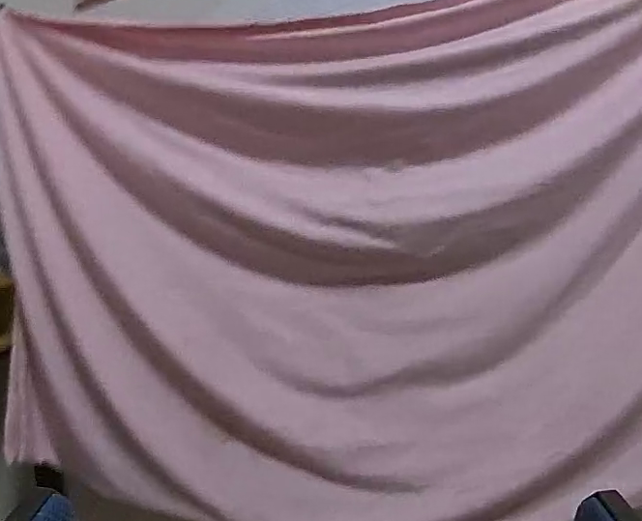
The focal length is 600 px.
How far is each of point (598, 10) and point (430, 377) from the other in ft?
2.319

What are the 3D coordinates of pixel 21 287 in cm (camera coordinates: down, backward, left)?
(4.4, -110.4, 60.9)

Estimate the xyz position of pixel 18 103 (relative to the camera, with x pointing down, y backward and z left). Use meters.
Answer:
(-0.357, -1.155, 0.656)

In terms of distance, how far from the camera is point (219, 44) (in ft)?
3.515

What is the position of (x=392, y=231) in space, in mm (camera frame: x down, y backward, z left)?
(-49, -982, -117)

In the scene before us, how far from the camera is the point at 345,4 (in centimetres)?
106.8

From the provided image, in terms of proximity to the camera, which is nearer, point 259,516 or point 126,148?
point 259,516

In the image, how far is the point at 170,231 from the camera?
109.5cm

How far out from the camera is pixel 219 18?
3.734 ft

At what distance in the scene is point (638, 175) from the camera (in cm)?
88.3

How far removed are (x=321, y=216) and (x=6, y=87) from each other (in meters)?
0.783

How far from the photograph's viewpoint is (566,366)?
0.897 meters

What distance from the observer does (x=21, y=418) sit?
3.628 ft

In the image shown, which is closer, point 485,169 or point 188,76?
point 485,169

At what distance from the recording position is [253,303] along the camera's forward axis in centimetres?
104.8

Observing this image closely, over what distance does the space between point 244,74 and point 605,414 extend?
0.857 meters

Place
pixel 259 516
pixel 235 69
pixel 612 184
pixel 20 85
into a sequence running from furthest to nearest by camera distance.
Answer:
1. pixel 20 85
2. pixel 235 69
3. pixel 259 516
4. pixel 612 184

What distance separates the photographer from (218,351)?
3.390 feet

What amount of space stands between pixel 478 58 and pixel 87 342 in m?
0.877

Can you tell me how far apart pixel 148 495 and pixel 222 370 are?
296 millimetres

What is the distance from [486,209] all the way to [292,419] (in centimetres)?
47.9

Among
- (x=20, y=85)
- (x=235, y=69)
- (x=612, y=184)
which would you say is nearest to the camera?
(x=612, y=184)
